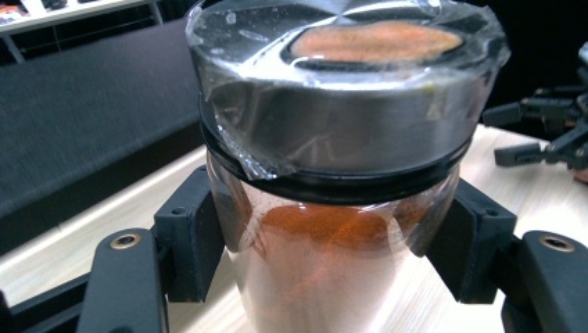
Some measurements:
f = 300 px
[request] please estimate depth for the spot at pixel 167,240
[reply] 7.1 centimetres
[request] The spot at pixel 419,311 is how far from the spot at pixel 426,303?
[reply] 1.0 centimetres
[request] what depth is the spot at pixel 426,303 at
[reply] 24.3 centimetres
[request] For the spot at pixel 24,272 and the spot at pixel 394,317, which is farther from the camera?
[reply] the spot at pixel 24,272
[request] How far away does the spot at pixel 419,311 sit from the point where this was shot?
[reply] 23.8 centimetres
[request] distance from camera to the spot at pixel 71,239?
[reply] 34.8 centimetres
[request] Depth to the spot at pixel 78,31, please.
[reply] 149.8 centimetres
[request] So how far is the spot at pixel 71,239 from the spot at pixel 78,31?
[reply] 160.7 centimetres
